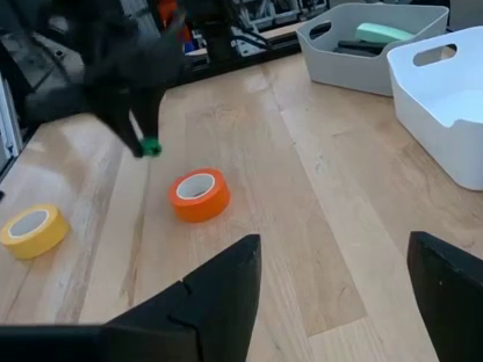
To help someone find the yellow roll at 36,229, should I tell them to look left of the orange tape roll at 199,190 in the image?
a: no b: yes
b
For a person facing the camera, which one is on their right, the orange tape roll at 199,190 or the yellow roll at 36,229?
a: the yellow roll b: the orange tape roll
a
